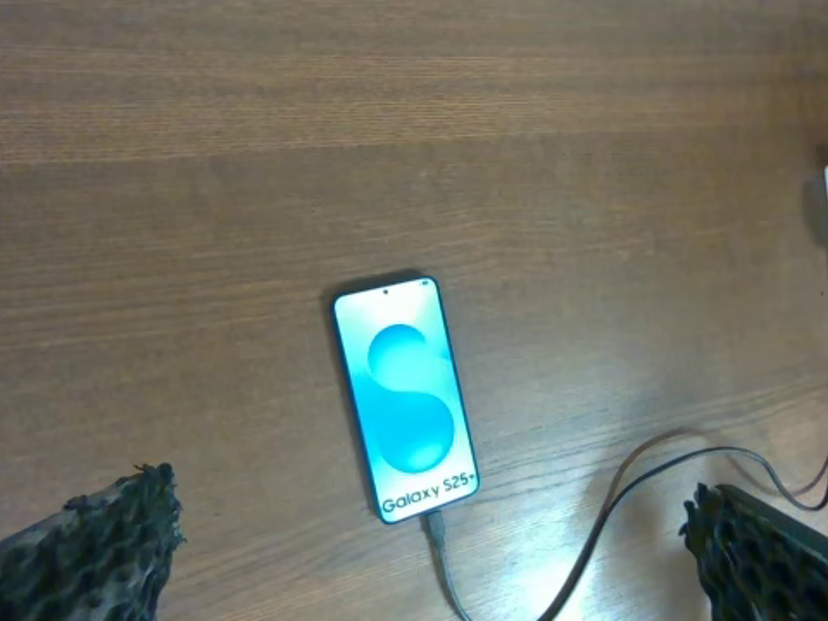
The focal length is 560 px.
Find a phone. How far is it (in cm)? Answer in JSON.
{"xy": [392, 325], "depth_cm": 37.6}
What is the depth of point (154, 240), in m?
0.34
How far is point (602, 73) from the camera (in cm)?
46.2
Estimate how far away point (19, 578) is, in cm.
6.2
